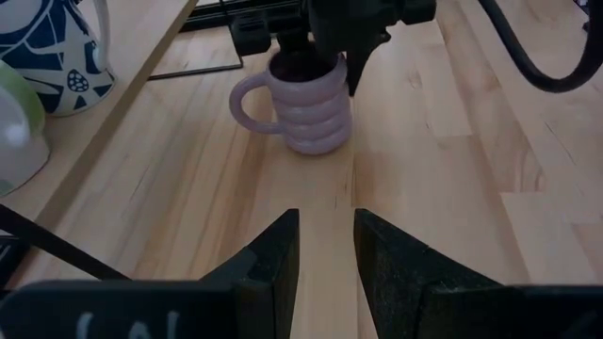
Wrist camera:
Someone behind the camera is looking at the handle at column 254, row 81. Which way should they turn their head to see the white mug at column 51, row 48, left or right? Left
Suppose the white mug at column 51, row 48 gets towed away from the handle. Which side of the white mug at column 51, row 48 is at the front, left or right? Left
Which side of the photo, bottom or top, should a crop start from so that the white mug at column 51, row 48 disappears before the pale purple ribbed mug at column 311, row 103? Top
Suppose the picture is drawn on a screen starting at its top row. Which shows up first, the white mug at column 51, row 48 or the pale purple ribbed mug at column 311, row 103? The white mug
